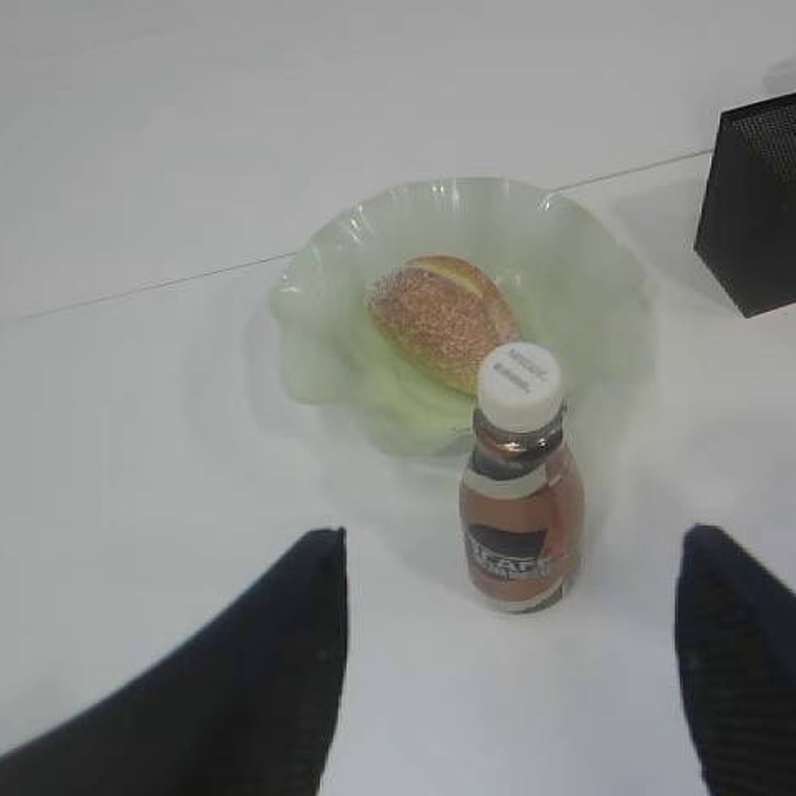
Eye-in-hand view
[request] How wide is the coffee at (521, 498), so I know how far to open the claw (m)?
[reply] around 0.051m
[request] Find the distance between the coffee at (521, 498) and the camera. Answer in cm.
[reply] around 33.0cm
